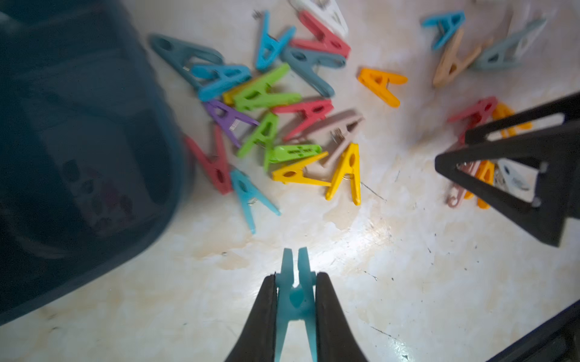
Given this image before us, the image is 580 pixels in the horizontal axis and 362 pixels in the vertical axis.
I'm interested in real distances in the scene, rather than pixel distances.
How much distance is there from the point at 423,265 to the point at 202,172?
9.49 inches

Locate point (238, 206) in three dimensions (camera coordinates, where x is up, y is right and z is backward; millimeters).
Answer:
(-27, -47, -184)

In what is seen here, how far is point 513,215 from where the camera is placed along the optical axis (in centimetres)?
13.4

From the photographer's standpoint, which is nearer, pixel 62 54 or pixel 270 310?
pixel 270 310

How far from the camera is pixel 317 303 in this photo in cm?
7.6

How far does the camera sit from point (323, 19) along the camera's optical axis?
0.183 metres

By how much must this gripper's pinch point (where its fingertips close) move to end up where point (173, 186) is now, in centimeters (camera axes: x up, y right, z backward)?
(4.5, -6.6, -1.8)

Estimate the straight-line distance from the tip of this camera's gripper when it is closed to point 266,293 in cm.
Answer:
1.9

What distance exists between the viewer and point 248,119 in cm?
17.3

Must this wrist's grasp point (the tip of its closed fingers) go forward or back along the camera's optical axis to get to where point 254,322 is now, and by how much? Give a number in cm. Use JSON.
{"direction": "back", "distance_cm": 2.9}

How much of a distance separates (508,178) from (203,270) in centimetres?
33.7

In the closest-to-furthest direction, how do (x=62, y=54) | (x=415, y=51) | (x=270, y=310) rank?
(x=270, y=310)
(x=62, y=54)
(x=415, y=51)

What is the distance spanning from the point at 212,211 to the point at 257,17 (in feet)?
0.546

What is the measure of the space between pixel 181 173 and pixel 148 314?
141 millimetres

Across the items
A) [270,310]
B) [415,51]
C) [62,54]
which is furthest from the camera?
[415,51]

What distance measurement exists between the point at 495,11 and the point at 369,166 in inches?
8.60

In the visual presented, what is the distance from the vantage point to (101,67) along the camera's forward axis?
158 millimetres

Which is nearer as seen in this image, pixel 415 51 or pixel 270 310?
pixel 270 310

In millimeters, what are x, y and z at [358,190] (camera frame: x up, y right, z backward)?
(-13, 65, -194)

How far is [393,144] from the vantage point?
20.7 cm

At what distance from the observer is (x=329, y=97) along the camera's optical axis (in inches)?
7.43

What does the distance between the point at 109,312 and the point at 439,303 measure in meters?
0.318

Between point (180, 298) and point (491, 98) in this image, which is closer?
point (180, 298)

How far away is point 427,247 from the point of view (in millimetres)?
216

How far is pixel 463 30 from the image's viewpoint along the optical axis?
21.6cm

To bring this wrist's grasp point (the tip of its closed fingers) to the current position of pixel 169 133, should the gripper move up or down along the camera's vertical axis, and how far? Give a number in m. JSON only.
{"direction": "up", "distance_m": 0.072}

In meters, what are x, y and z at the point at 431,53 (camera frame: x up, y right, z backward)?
(0.119, 0.146, -0.210)
